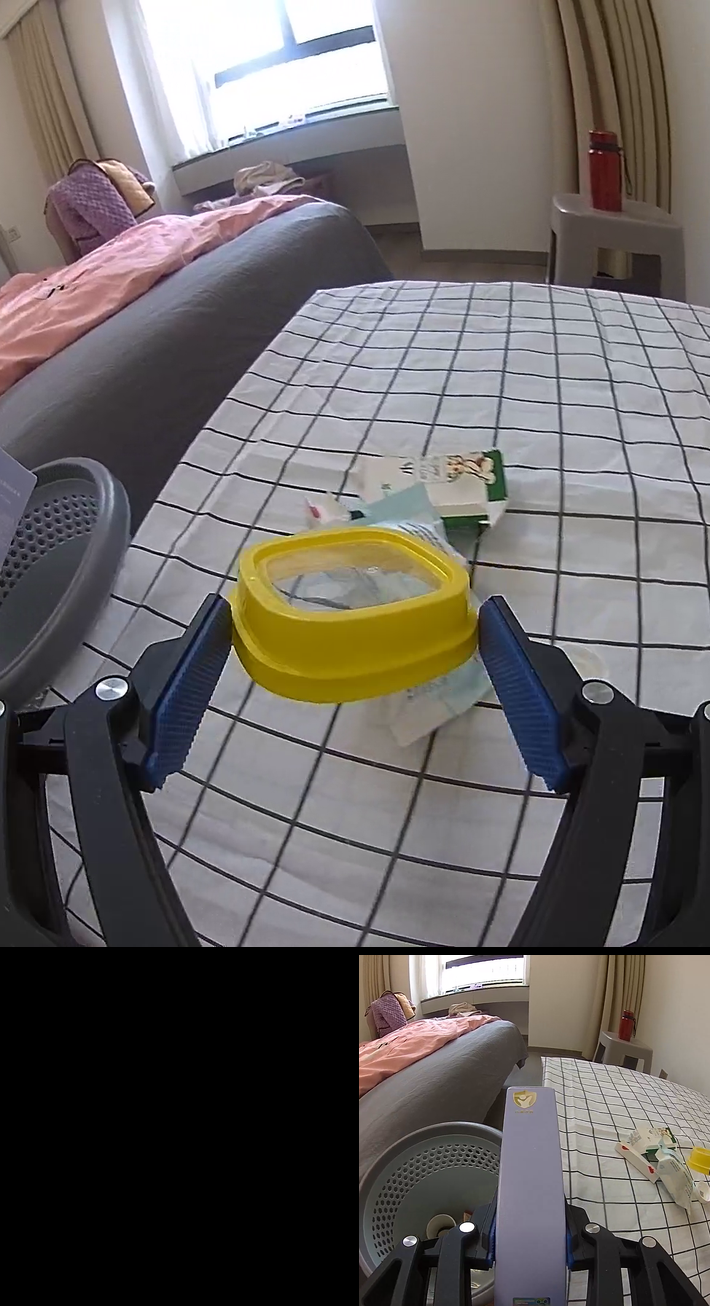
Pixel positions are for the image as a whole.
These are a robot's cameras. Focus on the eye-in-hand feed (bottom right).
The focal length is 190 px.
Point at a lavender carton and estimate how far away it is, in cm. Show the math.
Location: (530, 1185)
Edges: (496, 1212), (565, 1212)
Size in pixels = 565 − 496 = 69 px
Real size ≈ 3.1 cm
Distance from the camera = focal length × real size ÷ size in pixels = 190 × 3.1 ÷ 69 = 8.5 cm
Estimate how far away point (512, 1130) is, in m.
0.104
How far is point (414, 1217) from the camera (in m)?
0.302
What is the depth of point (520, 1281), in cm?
6.5
